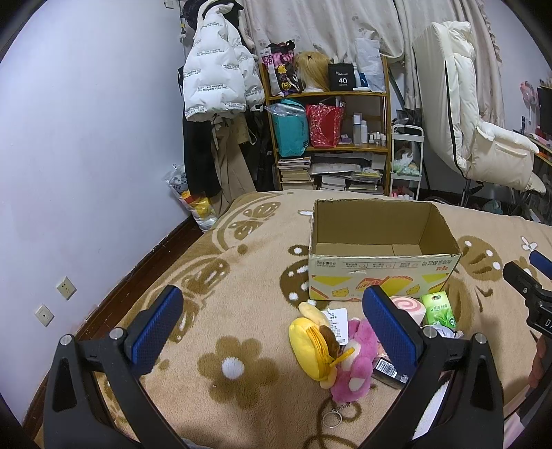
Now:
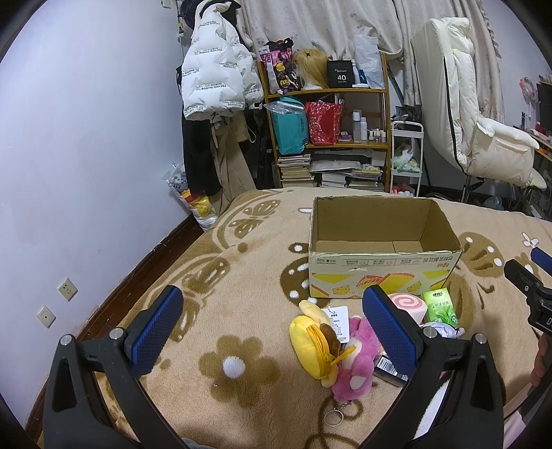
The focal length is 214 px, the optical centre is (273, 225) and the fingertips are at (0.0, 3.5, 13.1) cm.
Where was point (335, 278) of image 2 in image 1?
[334, 280]
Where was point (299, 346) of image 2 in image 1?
[299, 348]
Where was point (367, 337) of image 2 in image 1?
[366, 339]
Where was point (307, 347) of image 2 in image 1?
[306, 349]
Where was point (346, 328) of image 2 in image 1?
[345, 330]
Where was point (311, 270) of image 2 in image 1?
[310, 273]
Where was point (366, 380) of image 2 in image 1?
[365, 381]
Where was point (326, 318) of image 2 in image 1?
[325, 320]
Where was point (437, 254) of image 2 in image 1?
[436, 258]
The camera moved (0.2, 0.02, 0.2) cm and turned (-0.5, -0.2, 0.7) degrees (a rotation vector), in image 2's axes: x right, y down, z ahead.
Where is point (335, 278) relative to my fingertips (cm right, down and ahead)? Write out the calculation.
In image 1: (334, 280)
Lens distortion: small
With the camera's turn undone = (334, 280) rotated by (0.5, 0.2, -0.7) degrees = (335, 277)
Shift in y = 277 - 278 = -1 px, too small to triangulate
Depth ≈ 29.5 cm
Right of the camera ≈ 9.1 cm
Down from the camera ≈ 7.7 cm
From the fingertips = (right, down, depth) - fingertips = (9.1, 7.7, 29.5) - (0.0, 3.5, 13.1) = (9.1, 4.2, 16.4) cm
Would the fingertips close on that exact spot? no
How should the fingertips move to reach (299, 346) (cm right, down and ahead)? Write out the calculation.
In image 1: (299, 348)
Lens distortion: too large to triangulate
Depth ≈ 21.5 cm
Right of the camera ≈ 3.1 cm
Down from the camera ≈ 13.9 cm
From the fingertips = (right, down, depth) - fingertips = (3.1, 13.9, 21.5) - (0.0, 3.5, 13.1) = (3.1, 10.4, 8.4) cm
Would the fingertips close on that exact spot? no
